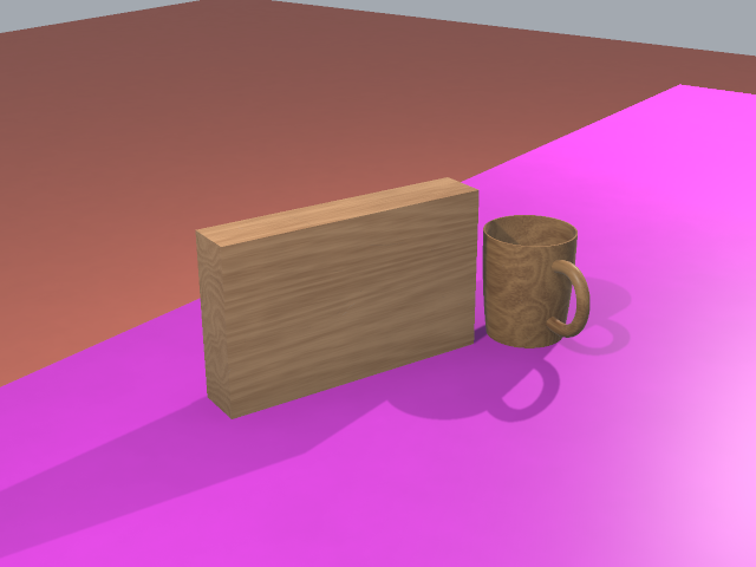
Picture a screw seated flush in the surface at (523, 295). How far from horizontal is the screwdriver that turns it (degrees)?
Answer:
3
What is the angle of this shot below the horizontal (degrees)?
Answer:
23
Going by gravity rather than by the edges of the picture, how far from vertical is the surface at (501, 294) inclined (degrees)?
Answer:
3
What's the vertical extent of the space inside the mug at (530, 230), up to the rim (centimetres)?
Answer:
8
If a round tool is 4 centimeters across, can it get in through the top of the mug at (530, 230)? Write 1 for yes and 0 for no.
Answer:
1
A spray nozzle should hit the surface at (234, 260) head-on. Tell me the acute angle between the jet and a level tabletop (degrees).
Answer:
0
